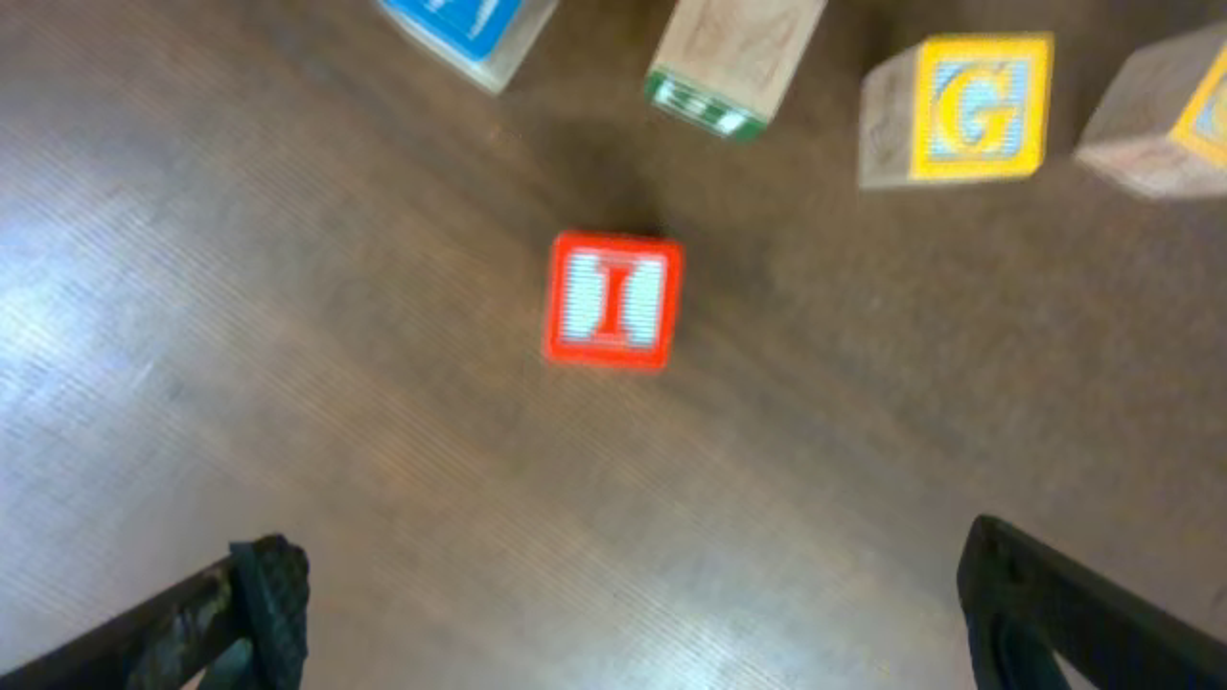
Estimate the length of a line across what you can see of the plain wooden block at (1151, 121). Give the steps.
Actual size ≈ 4.0 cm
Endpoints: (1151, 46), (1151, 196)
Apparent size = 196 − 46 = 150 px
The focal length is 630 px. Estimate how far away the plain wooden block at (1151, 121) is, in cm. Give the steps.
Distance = focal length × actual size / apparent size = 630 × 4.0 / 150 = 16.8 cm
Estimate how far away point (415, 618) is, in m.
0.196
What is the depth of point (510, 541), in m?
0.191
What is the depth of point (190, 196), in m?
0.171
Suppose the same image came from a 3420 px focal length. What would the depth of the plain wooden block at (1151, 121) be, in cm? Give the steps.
Distance = focal length × actual size / apparent size = 3420 × 4.0 / 150 = 91.2 cm
